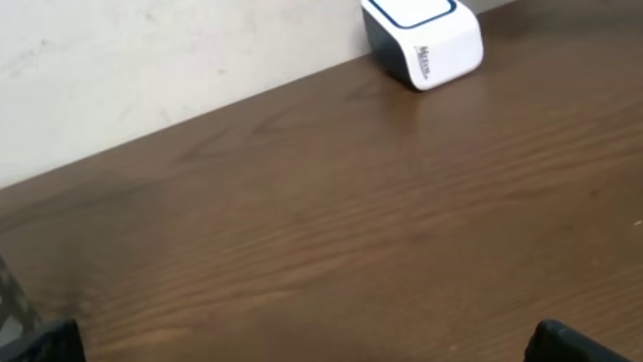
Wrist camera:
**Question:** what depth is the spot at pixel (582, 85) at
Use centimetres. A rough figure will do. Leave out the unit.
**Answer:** 44

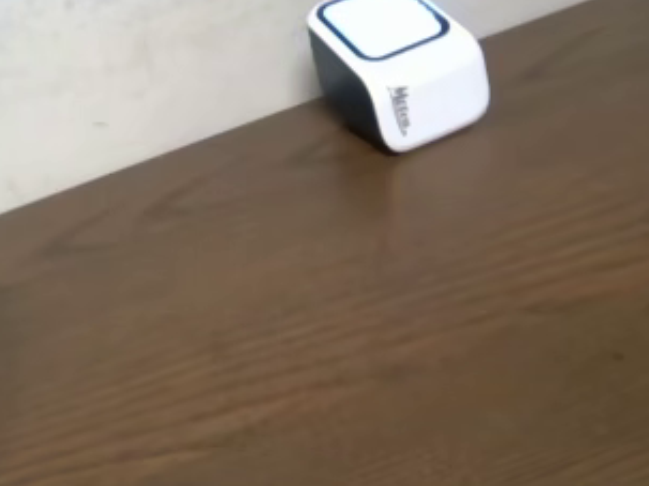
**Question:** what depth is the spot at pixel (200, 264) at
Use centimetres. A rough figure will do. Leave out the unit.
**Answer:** 45

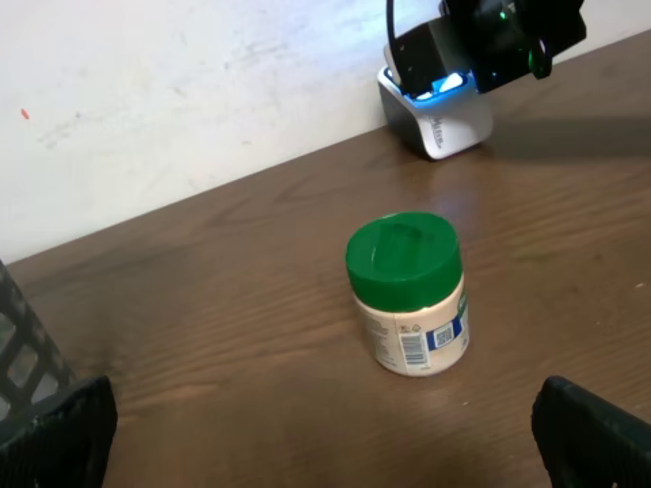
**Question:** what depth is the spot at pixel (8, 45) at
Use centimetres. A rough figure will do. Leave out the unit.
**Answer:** 47

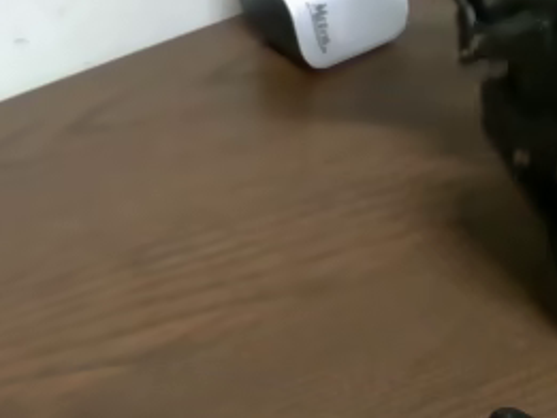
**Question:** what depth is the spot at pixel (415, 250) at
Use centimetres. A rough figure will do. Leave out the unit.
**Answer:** 35

